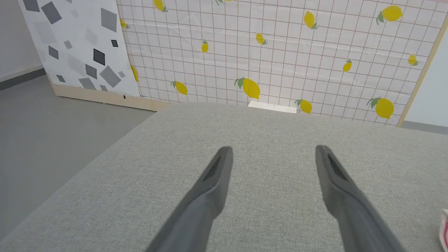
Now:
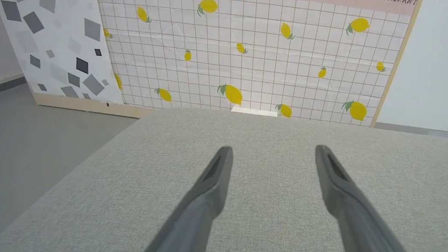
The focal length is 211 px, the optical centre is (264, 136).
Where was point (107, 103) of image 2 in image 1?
[123, 96]
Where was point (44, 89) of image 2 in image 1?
[63, 80]
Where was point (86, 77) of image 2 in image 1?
[103, 68]
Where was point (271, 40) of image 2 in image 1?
[293, 30]
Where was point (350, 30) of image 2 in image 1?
[380, 19]
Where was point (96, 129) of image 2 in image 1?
[112, 121]
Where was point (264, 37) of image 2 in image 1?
[286, 27]
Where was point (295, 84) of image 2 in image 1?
[317, 78]
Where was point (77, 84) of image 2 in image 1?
[94, 76]
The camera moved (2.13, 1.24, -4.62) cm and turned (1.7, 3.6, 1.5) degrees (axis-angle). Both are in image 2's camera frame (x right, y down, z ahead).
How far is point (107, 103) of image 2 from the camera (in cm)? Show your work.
Match in image 1: (123, 96)
Lens distortion: small
Corrected for the turn = (123, 96) rotated by (-1.7, -3.6, -1.5) degrees = (103, 105)
Parallax in x = 103 - 107 = -4 px, too small to triangulate
Depth by eye ~ 110.1 cm
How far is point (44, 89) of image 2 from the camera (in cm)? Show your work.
Match in image 1: (63, 80)
Lens distortion: too large to triangulate
Depth by eye ~ 109.9 cm
